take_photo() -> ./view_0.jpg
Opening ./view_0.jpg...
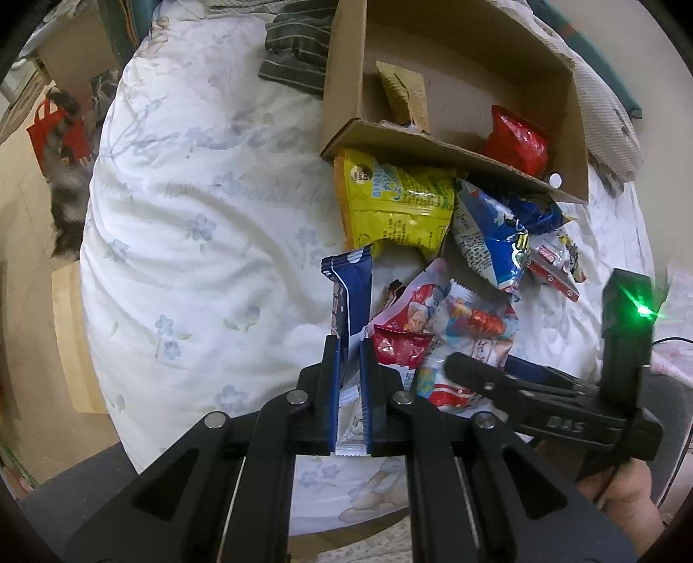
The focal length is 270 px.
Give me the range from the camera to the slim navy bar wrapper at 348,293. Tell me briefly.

Around 11.4 cm.

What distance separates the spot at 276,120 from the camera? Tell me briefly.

20.4 cm or so.

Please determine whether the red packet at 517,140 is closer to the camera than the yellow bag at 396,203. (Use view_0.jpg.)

No

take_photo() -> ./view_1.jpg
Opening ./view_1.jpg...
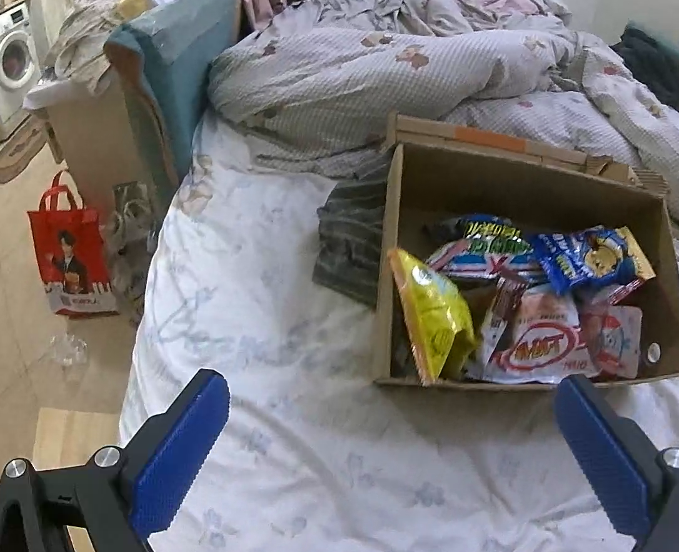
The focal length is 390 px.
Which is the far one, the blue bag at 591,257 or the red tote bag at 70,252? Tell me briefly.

I think the red tote bag.

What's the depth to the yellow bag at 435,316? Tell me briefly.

Roughly 24.2 cm from the viewpoint.

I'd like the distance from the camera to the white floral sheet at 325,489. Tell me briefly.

The white floral sheet at 325,489 sits about 26.4 cm away.

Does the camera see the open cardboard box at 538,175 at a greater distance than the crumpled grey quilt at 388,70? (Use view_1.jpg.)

No

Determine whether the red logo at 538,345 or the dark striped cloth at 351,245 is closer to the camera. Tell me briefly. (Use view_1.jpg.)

That's the red logo.

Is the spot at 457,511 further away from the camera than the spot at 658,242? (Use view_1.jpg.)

No

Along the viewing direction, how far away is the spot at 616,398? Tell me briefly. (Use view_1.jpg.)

Approximately 30.1 cm.

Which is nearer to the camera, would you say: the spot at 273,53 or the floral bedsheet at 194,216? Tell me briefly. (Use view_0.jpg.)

Pretty sure it's the floral bedsheet at 194,216.

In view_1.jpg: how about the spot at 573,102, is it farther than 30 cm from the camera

Yes

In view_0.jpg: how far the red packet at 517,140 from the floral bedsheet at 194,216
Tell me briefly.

About 30.1 cm apart.

